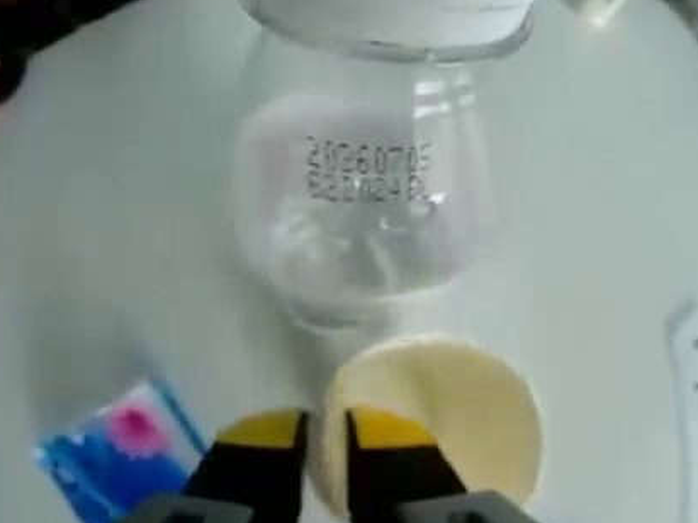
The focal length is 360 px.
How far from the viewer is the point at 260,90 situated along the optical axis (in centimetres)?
21.2

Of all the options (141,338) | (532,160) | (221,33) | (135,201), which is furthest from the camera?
(221,33)

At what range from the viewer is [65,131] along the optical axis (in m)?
0.200

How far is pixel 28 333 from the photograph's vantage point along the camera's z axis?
15.8 centimetres

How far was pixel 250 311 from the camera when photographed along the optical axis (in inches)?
6.81

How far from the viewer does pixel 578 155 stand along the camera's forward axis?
214mm

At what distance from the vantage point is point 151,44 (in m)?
0.226

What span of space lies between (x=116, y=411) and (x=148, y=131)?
6.84 inches

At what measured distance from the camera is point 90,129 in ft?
0.657

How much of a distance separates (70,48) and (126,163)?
20.2cm

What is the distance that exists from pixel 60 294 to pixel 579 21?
0.534 meters

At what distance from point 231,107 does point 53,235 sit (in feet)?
0.482

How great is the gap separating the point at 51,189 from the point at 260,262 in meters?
0.170

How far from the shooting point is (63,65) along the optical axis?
0.730ft

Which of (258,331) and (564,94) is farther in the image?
(564,94)

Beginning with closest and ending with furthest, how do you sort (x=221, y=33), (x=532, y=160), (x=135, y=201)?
(x=135, y=201) < (x=532, y=160) < (x=221, y=33)

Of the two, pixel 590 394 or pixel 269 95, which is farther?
pixel 269 95

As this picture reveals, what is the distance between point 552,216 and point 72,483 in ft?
1.052

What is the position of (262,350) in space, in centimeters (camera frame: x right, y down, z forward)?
(-4.1, 4.4, 16.8)

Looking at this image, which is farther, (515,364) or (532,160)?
(532,160)

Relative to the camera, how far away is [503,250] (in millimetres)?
189

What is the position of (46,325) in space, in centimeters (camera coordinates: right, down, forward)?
(-18.2, 4.1, 16.1)

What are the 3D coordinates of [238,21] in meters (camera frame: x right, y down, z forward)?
(-0.085, -0.194, 0.234)
